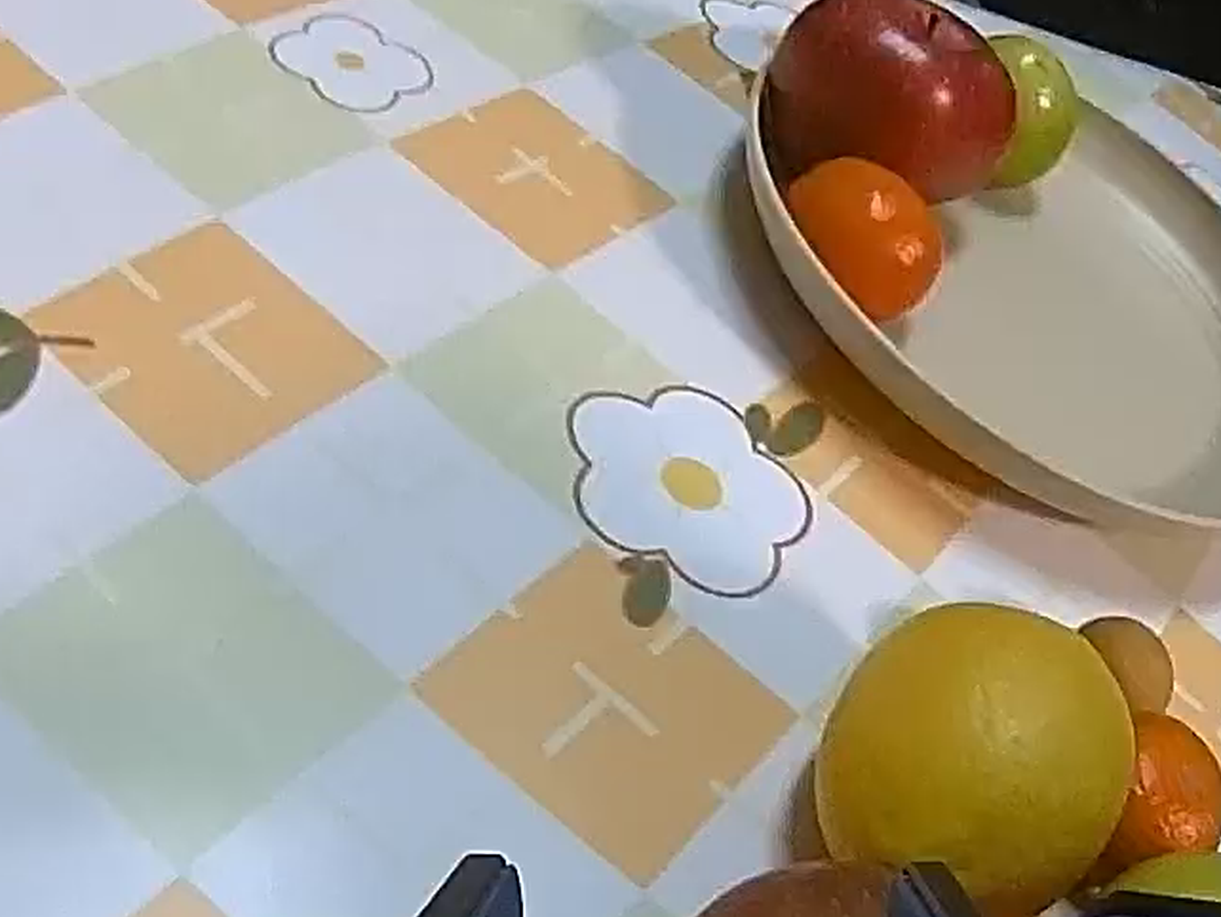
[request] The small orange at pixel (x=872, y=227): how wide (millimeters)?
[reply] It measures about 42 mm.
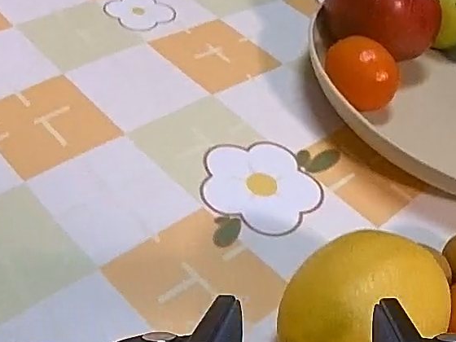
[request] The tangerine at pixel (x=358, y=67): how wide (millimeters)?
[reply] It measures about 41 mm.
